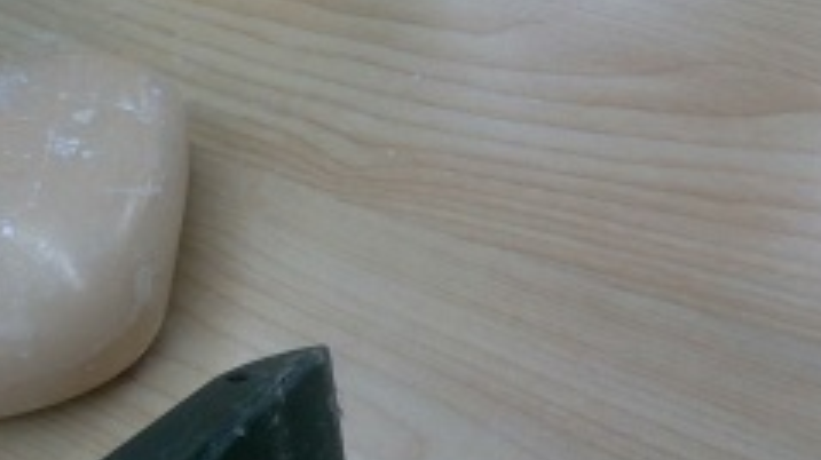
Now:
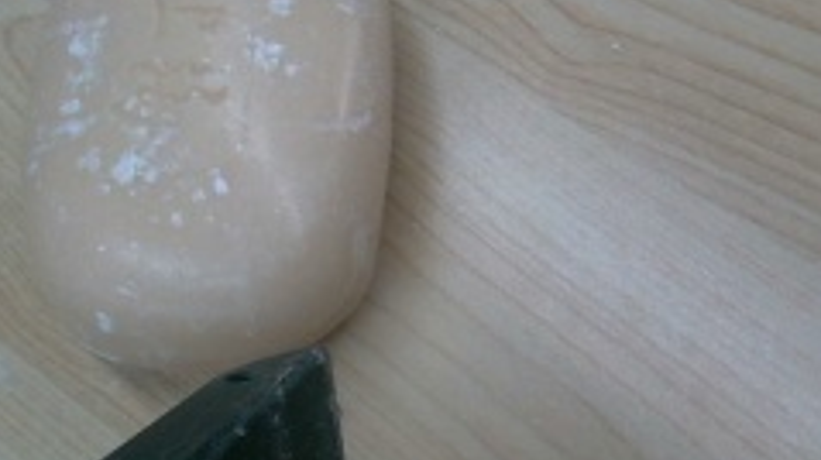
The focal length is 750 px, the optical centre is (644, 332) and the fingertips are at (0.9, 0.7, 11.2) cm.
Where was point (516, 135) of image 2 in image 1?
[304, 219]
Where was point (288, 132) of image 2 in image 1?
[79, 193]
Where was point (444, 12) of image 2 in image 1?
[245, 149]
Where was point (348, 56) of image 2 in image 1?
[142, 147]
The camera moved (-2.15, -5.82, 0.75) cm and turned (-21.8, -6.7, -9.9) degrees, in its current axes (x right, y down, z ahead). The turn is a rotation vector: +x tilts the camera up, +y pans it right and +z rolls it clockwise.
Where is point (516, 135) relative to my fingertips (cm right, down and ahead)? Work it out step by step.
In image 1: (304, 219)
Lens distortion: small
Without the rotation = (304, 219) rotated by (21.8, 6.7, 9.9) degrees = (414, -152)
Shift in y = -152 - 135 = -287 px
Pixels from centre = -152 - 332 = -484 px
Depth = (focal length * move down - pixels from centre * move ahead) / shift = (750 * (-5.82) - (-484) * 0.75) / (-287) = (-4365 - (-363)) / (-287) = -4002 / (-287) = 13.9 cm
Right of the camera = (x - centre x) * depth / focal length = (516 - 644) * 13.9 / 750 = -2.4 cm
Down from the camera = (y - centre y) * depth / focal length = (135 - 332) * 13.9 / 750 = -3.7 cm
From the fingertips = (right, down, depth) - fingertips = (-2.4, -3.7, 13.9) - (0.9, 0.7, 11.2) = (-3.3, -4.4, 2.7) cm
Is that point where the fingertips would close? no
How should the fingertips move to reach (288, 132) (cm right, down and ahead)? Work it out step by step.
In image 1: (79, 193)
Lens distortion: small
Without the rotation = (79, 193) rotated by (21.8, 6.7, 9.9) degrees = (180, -219)
Shift in y = -219 - 132 = -351 px
Pixels from centre = -219 - 332 = -551 px
Depth = (focal length * move down - pixels from centre * move ahead) / shift = (750 * (-5.82) - (-551) * 0.75) / (-351) = (-4365 - (-413.25)) / (-351) = -3951.75 / (-351) = 11.3 cm
Right of the camera = (x - centre x) * depth / focal length = (288 - 644) * 11.3 / 750 = -5.4 cm
Down from the camera = (y - centre y) * depth / focal length = (132 - 332) * 11.3 / 750 = -3.0 cm
From the fingertips = (right, down, depth) - fingertips = (-5.4, -3.0, 11.3) - (0.9, 0.7, 11.2) = (-6.3, -3.7, 0.1) cm
Is that point where the fingertips would close? no
